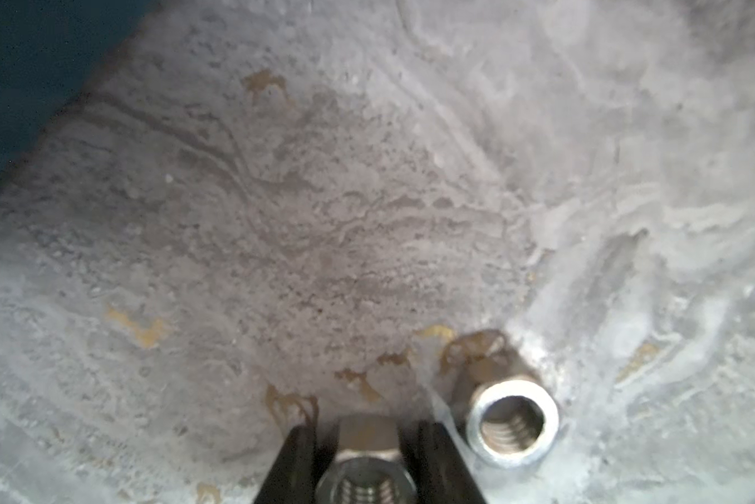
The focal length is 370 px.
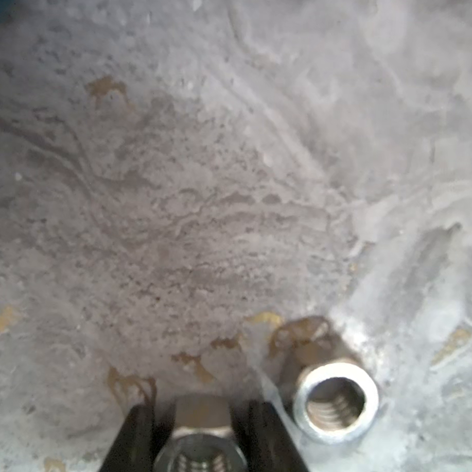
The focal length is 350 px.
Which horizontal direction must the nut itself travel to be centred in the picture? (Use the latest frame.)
Left
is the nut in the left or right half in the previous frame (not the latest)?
Right
